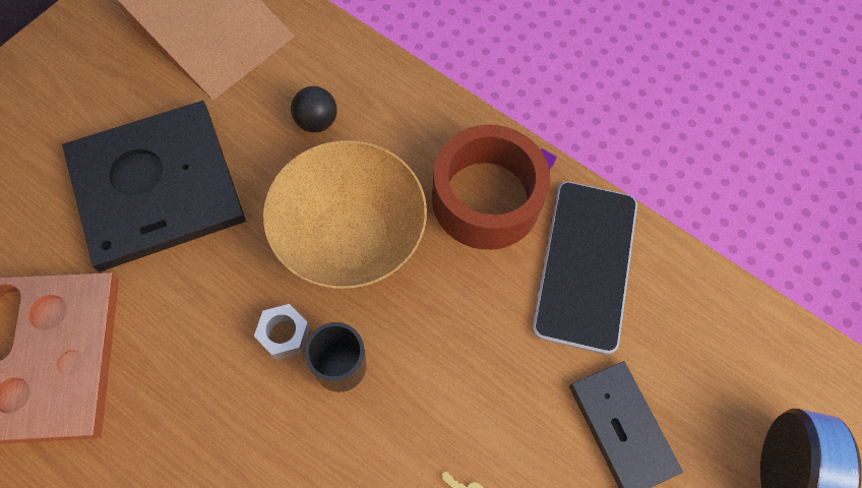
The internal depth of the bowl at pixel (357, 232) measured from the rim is 0.05 meters.
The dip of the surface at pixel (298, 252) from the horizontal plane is 51°.
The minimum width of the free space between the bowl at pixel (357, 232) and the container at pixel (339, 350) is 0.03 meters.
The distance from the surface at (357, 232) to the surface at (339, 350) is 0.11 meters.
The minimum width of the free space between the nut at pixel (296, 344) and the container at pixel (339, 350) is 0.01 meters.
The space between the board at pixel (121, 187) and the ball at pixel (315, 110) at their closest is 0.07 meters.
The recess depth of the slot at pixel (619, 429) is 0.01 meters.
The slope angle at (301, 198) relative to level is 51°.
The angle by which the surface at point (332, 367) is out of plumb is 90°.
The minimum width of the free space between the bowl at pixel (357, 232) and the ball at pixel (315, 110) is 0.04 meters.
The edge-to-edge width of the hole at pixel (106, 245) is 0.01 meters.
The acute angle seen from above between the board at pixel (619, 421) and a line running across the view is 67°.
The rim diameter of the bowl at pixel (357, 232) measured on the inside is 0.13 meters.
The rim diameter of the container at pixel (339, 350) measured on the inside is 0.04 meters.
